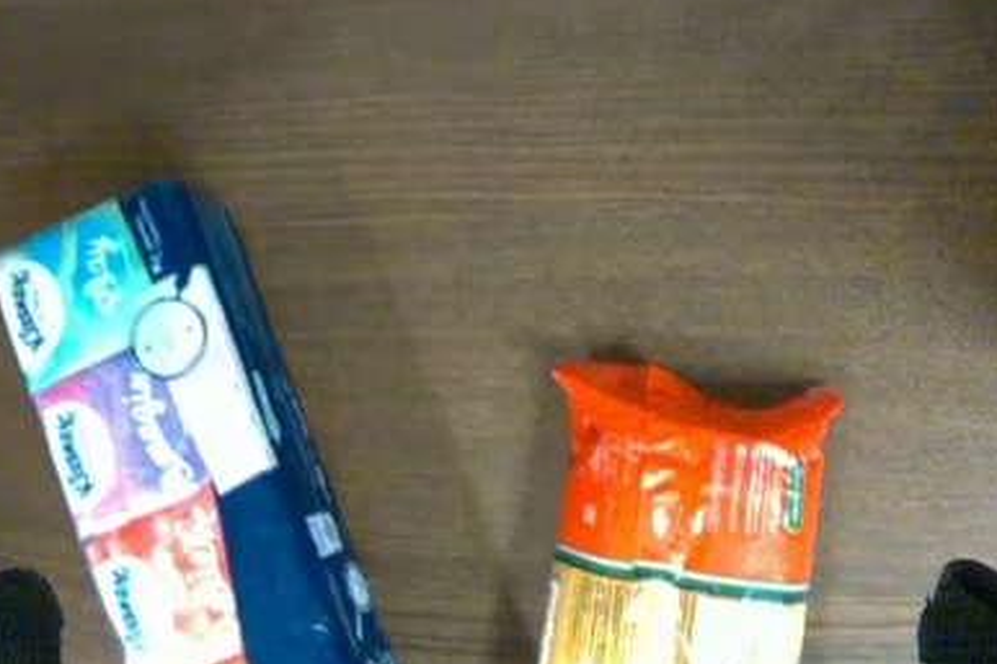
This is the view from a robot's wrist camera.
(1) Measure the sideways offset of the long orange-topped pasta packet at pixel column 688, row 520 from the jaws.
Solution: Right 55 millimetres
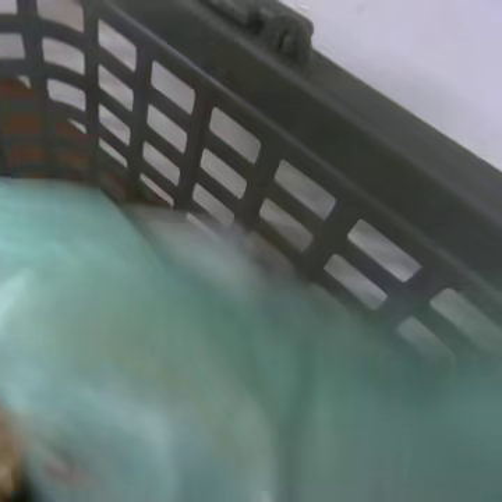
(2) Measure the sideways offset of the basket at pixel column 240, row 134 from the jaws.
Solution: Right 21 millimetres
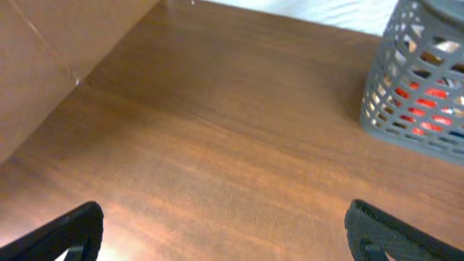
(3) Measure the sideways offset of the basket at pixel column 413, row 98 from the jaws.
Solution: Right 258 millimetres
